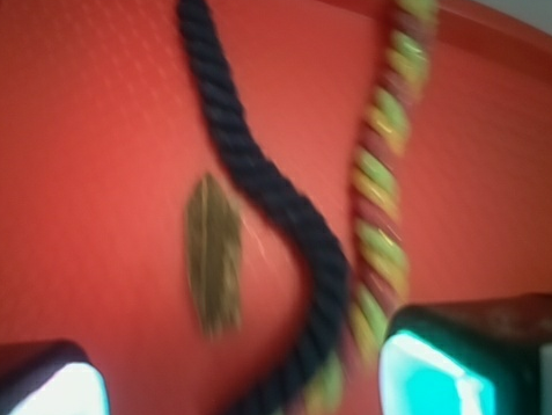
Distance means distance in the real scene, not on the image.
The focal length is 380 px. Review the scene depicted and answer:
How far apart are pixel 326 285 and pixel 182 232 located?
0.209 ft

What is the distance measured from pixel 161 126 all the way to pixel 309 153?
66 millimetres

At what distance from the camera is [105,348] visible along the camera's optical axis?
0.483 feet

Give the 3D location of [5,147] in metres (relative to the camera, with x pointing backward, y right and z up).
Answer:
(-0.153, -0.116, 0.026)

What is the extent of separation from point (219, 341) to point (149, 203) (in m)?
0.07

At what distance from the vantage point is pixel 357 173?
0.17m

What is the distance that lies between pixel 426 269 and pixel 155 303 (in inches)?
4.74

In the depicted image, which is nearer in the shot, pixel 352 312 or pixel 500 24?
pixel 352 312

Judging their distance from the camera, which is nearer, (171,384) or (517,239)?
(171,384)

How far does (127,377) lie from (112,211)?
69mm

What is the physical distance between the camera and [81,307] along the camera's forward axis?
0.15 metres

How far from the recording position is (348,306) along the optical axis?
155 millimetres

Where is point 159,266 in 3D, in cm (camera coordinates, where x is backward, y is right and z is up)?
(-15.6, -4.9, -2.4)

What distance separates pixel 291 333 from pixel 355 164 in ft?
0.26

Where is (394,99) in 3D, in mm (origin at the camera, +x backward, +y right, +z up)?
(-174, 53, 48)

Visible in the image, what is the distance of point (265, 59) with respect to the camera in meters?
0.18

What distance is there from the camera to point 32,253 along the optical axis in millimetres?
149

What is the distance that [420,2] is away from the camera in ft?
0.58

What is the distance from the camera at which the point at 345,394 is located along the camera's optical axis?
0.16m

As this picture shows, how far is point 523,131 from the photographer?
19.5 cm

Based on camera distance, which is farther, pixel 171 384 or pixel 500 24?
pixel 500 24
